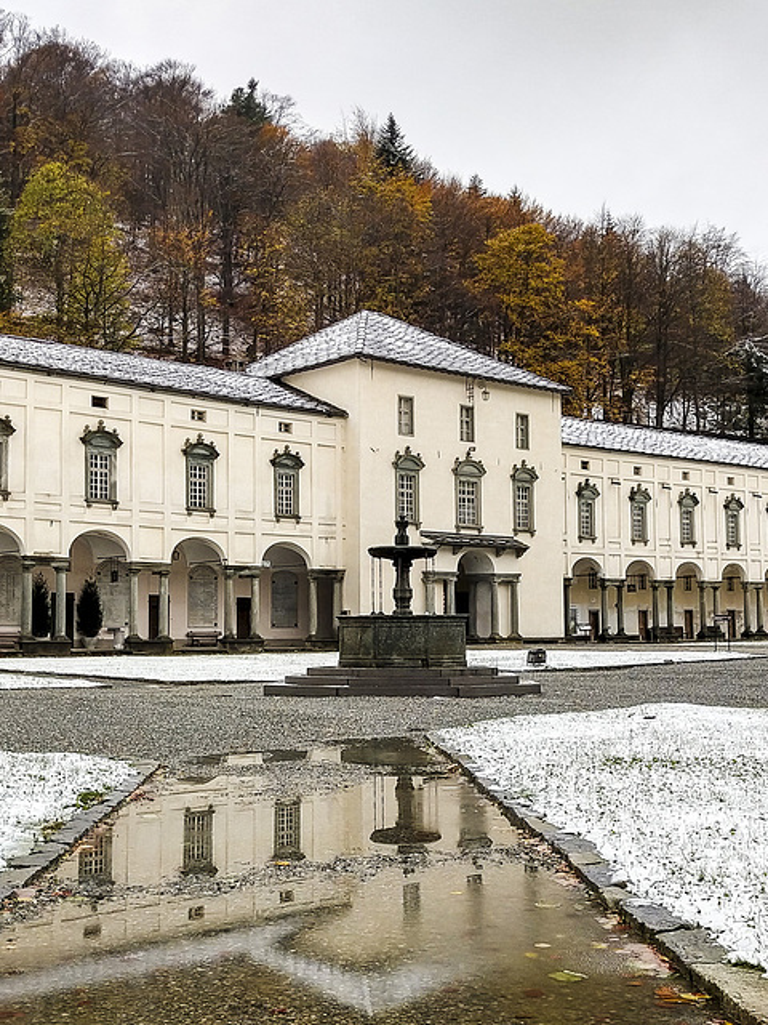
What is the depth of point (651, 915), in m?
5.29
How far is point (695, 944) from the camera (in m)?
4.84
